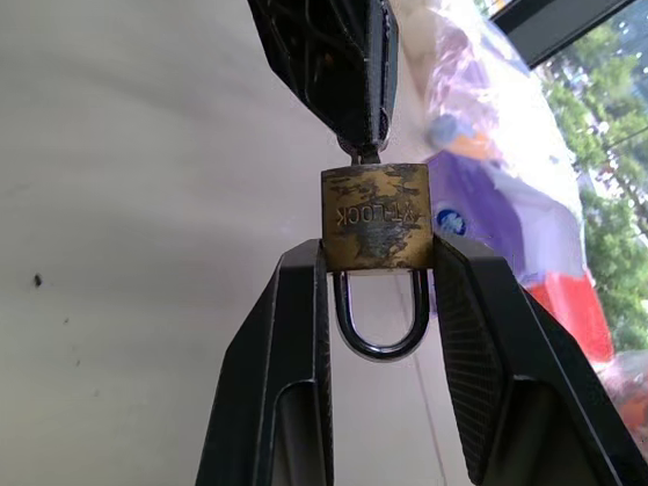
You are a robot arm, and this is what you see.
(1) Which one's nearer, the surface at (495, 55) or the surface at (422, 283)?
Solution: The surface at (422, 283).
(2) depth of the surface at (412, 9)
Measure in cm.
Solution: 46.3 centimetres.
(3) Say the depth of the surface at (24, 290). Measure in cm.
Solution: 16.8 centimetres.
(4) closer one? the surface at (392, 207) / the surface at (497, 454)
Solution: The surface at (497, 454).
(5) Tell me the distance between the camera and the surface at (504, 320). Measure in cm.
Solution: 6.7 centimetres.
